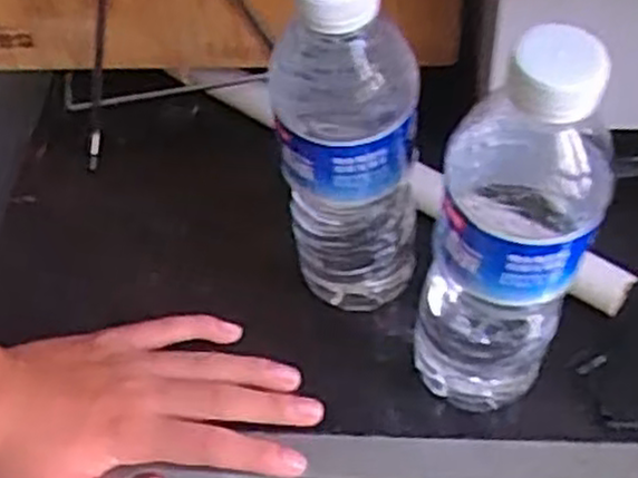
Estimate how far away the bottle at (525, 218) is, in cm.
36.9
